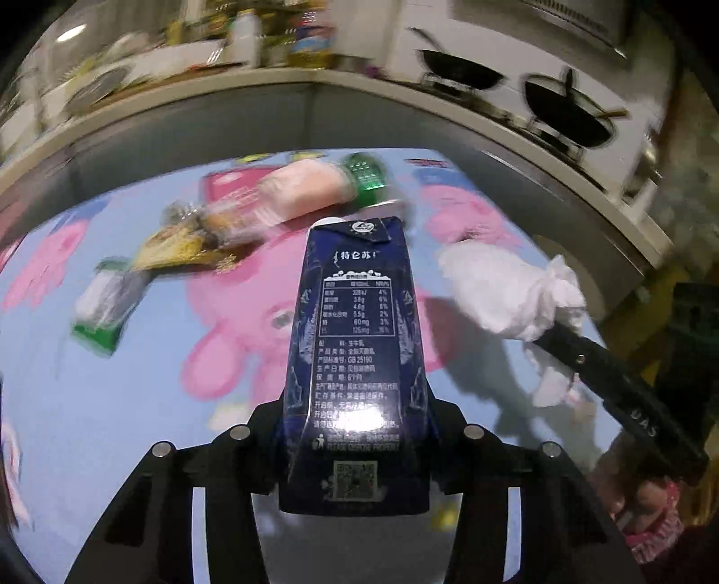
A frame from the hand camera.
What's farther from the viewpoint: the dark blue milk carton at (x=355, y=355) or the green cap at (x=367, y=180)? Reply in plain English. Between the dark blue milk carton at (x=355, y=355) and the green cap at (x=367, y=180), the more distant from the lens is the green cap.
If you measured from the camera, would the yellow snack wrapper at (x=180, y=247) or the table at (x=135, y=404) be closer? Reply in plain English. For the yellow snack wrapper at (x=180, y=247) versus the table at (x=135, y=404), closer to the camera is the table.
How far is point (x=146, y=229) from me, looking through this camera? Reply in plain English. Relative to the camera, point (x=146, y=229) sits at a depth of 22.9 cm.
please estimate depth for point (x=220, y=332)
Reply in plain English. The range from the camera to point (x=220, y=332) is 18.3 cm.
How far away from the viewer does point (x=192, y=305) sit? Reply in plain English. Point (x=192, y=305) sits 19.0 cm from the camera.
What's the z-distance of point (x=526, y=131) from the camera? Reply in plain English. Looking through the camera, point (x=526, y=131) is about 56.2 cm away.
